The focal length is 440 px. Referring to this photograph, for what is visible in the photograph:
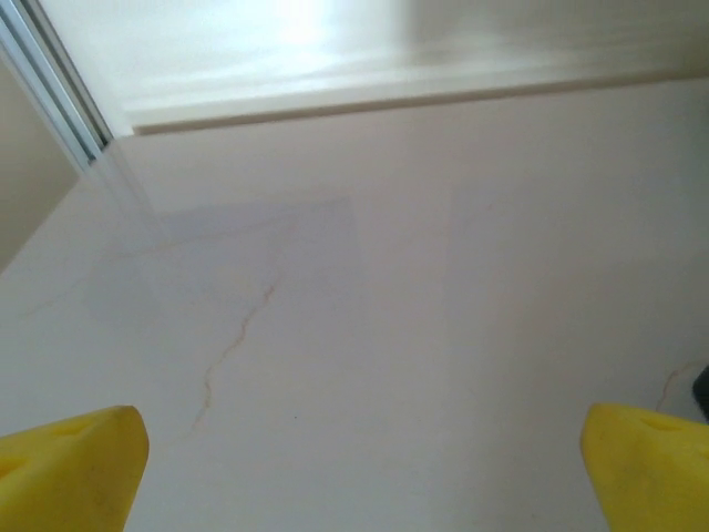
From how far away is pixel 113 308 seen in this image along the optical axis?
27.4cm

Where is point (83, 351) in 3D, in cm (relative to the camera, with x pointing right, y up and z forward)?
(-15.8, -5.0, 25.1)

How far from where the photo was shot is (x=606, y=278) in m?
0.242

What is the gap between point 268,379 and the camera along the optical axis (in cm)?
22.3

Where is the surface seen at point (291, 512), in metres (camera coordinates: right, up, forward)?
(-0.026, -0.101, 0.176)

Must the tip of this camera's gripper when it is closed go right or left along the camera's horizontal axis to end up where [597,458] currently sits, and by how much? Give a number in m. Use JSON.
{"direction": "right", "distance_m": 0.048}

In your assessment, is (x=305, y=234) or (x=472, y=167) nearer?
(x=305, y=234)

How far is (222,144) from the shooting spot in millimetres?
416

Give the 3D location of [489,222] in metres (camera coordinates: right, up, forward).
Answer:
(0.089, 0.029, 0.289)

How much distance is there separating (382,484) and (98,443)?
5.14 inches

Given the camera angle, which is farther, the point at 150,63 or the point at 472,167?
the point at 150,63

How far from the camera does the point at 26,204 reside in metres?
0.394

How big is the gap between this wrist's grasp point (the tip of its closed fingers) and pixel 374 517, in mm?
101

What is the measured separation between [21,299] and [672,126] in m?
0.500

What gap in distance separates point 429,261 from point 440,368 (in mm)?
77

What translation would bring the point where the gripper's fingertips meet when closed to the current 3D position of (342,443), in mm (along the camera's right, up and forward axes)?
(-7, -45, 101)

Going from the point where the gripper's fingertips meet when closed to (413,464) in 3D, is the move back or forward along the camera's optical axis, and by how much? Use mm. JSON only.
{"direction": "forward", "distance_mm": 91}

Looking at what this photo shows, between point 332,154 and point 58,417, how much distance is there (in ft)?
0.880

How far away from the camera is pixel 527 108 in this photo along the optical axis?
39.4 centimetres

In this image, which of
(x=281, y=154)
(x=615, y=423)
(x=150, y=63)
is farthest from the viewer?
(x=150, y=63)

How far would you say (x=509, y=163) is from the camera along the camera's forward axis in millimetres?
334

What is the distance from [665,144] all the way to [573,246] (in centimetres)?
14.6

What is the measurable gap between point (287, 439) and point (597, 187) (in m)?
0.260

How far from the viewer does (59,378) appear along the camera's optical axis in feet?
0.785

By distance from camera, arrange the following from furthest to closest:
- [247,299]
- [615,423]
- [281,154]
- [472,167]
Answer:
[281,154]
[472,167]
[247,299]
[615,423]

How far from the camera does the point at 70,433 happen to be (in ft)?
0.255

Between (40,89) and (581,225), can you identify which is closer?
(581,225)
